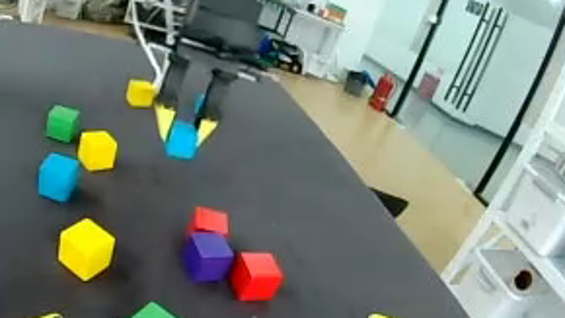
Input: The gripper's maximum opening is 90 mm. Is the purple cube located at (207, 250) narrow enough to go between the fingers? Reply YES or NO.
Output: YES
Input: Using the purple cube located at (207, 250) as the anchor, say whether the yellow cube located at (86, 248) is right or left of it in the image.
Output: left
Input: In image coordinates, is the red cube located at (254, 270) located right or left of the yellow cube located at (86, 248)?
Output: right
